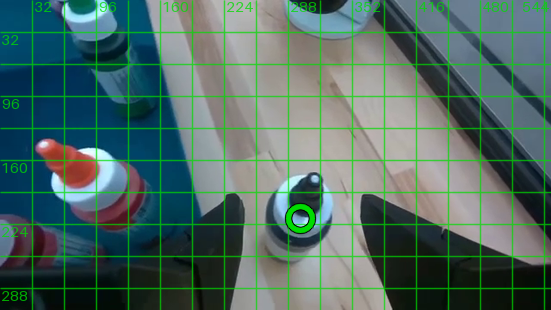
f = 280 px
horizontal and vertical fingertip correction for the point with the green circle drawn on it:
Left by 0.000 metres; down by 0.014 metres
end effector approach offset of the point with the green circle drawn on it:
0.011 metres
